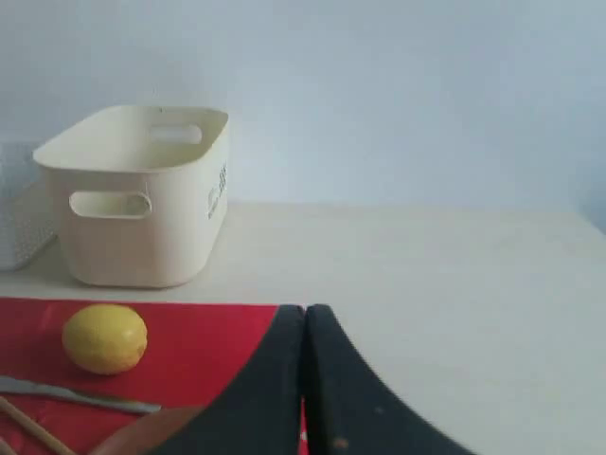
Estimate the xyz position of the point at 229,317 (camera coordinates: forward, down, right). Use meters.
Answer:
(0.454, 0.105, -0.070)

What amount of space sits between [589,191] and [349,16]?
17.50 inches

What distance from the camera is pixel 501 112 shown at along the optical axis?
65.6cm

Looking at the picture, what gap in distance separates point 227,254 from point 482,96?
0.407m

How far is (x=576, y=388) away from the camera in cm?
41.0

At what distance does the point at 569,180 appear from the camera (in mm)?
701

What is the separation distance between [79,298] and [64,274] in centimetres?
5.3

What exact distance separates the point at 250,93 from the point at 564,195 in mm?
494

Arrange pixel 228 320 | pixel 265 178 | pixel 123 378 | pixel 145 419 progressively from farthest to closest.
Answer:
pixel 265 178 → pixel 228 320 → pixel 123 378 → pixel 145 419

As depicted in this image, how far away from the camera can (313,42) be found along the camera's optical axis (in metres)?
0.619

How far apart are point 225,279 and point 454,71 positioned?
1.336 feet

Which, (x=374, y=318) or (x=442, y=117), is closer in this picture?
(x=374, y=318)

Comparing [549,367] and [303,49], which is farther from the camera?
[303,49]

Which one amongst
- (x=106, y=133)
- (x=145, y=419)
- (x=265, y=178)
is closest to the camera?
(x=145, y=419)

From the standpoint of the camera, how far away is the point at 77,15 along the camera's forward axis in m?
0.611

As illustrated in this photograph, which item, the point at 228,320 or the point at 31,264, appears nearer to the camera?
the point at 228,320

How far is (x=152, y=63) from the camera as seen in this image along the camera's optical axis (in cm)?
63.8

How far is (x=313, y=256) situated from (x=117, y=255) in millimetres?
229

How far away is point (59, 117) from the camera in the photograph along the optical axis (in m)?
0.676

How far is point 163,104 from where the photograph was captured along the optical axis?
2.178 feet

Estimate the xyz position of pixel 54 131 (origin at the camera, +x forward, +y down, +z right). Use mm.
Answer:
(686, -113, -360)

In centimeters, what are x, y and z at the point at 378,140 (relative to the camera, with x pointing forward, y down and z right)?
(67.9, -9.9, 11.2)

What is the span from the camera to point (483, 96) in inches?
25.46
